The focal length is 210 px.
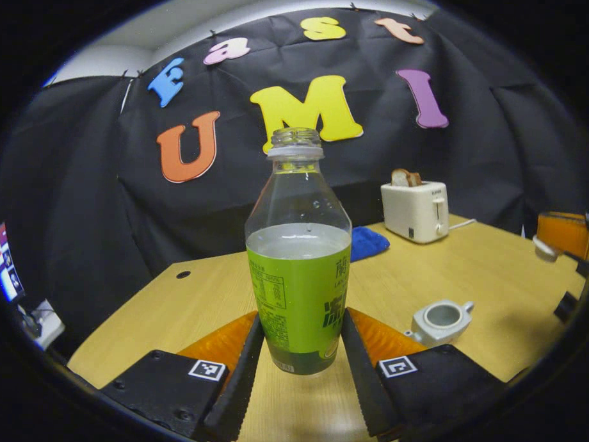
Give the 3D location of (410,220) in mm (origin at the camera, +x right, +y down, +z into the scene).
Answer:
(288, -5, 450)

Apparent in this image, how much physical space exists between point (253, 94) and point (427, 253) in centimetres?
78.8

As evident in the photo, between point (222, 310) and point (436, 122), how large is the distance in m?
0.926

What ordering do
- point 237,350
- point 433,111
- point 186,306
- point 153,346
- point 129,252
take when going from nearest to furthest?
1. point 237,350
2. point 153,346
3. point 186,306
4. point 433,111
5. point 129,252

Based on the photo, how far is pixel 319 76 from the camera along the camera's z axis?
566 mm

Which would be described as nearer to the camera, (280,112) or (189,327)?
(189,327)

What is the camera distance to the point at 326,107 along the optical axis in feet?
1.940

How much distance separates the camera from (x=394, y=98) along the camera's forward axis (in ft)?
1.803

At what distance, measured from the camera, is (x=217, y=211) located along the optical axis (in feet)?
2.277

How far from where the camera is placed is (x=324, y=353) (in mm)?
109

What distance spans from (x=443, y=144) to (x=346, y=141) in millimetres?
404

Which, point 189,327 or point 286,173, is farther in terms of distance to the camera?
point 189,327

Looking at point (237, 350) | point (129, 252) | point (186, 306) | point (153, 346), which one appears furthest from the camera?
point (129, 252)

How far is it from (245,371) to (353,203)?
0.644 meters

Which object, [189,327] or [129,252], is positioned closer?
[189,327]

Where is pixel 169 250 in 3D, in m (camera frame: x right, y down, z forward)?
(-0.528, 0.136, 0.738)

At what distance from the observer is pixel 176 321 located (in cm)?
30.7

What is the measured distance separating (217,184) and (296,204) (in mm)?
655

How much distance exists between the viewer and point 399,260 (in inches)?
15.77

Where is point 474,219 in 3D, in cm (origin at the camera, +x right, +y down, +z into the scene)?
(67.8, -1.7, 54.9)

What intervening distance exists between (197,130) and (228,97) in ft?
0.631

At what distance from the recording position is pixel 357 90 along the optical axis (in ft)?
1.856

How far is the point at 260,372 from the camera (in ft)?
0.601
